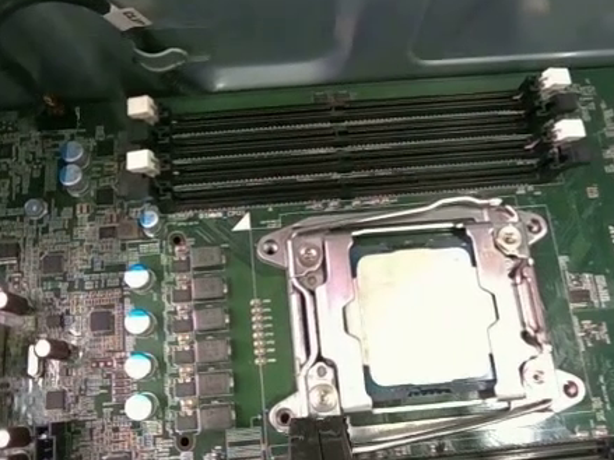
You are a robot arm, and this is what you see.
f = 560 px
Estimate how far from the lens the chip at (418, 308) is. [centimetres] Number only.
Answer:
18.3
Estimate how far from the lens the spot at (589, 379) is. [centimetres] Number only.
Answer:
18.7
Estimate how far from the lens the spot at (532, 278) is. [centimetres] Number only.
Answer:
19.0
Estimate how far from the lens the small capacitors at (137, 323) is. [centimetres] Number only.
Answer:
17.5
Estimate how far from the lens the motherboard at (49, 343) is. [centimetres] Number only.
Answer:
16.9
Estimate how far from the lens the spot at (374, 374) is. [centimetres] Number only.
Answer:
17.7
